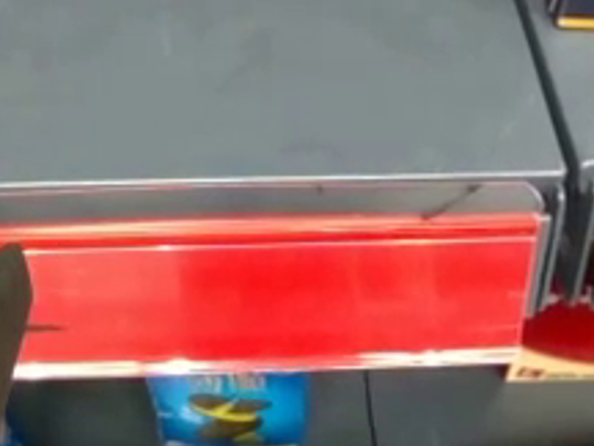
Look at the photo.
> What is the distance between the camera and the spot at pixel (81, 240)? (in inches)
8.1 inches.
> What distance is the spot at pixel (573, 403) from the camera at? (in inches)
25.4 inches.
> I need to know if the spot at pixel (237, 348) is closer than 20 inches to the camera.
Yes.
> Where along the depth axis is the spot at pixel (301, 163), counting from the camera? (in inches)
8.6 inches.
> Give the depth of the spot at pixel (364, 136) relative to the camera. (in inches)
8.8 inches.
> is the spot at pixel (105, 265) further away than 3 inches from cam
Yes.
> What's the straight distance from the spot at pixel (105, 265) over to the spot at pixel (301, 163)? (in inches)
2.0 inches.
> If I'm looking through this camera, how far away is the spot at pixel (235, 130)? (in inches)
8.9 inches.
